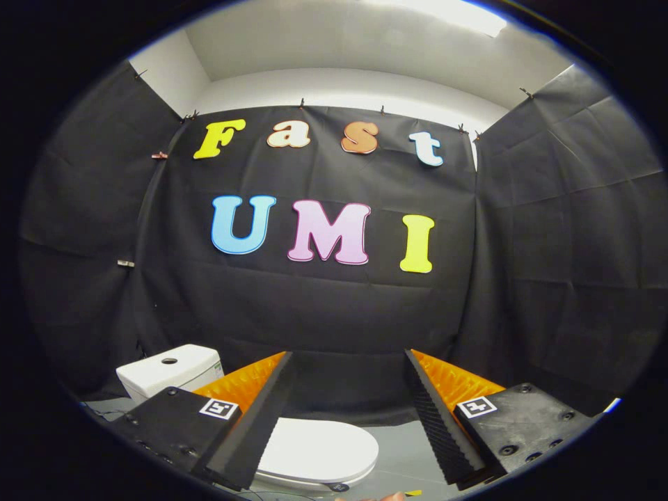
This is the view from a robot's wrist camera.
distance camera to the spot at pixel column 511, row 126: 0.707 meters
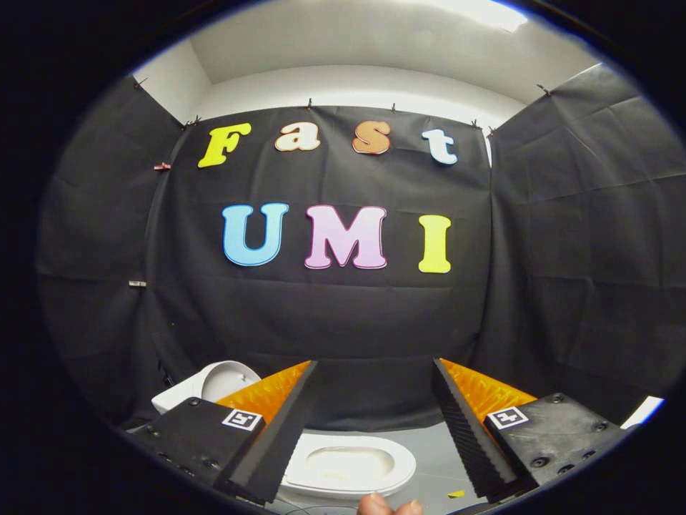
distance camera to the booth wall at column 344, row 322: 0.952 meters
